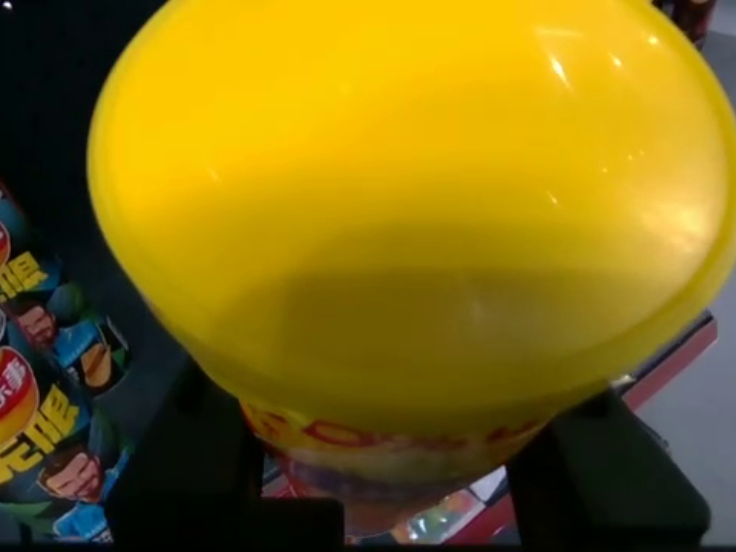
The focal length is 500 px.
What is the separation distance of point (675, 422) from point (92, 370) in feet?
4.342

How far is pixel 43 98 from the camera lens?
0.396 meters

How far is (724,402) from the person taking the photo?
1.267 meters

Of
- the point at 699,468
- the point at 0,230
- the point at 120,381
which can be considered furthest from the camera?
the point at 699,468

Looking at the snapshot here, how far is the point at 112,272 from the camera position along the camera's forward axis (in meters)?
0.483

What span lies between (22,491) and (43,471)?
1.4cm

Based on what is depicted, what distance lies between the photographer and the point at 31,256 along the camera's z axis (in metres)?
0.304

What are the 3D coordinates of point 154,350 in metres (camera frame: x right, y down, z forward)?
(-0.179, 0.063, 0.409)

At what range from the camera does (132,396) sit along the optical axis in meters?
0.376

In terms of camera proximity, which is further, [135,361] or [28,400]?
[135,361]

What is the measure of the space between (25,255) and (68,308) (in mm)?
50

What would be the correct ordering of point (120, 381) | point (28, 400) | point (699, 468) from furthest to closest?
point (699, 468) > point (120, 381) > point (28, 400)

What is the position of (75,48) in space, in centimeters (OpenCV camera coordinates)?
(-23.5, -18.4, 39.1)

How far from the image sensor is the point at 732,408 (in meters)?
1.257

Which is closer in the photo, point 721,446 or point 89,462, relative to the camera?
point 89,462

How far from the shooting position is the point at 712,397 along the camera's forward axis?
127.9 centimetres

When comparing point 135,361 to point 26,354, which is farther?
point 135,361

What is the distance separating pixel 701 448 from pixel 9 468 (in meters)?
1.389

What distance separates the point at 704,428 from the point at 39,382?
1.424 metres

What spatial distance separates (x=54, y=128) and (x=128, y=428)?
260 mm

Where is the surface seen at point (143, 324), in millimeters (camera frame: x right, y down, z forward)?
(-198, 43, 430)

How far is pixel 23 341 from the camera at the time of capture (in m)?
0.207

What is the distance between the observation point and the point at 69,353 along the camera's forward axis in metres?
0.346
